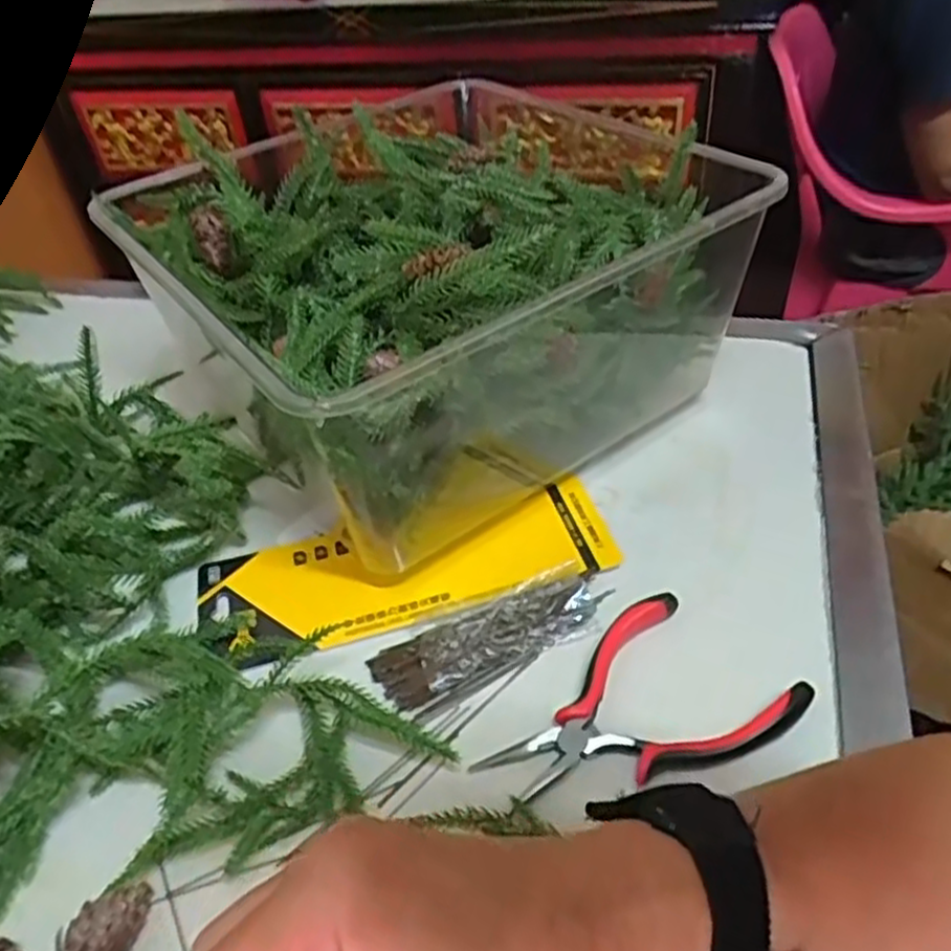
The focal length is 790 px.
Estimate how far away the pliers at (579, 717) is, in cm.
34.0
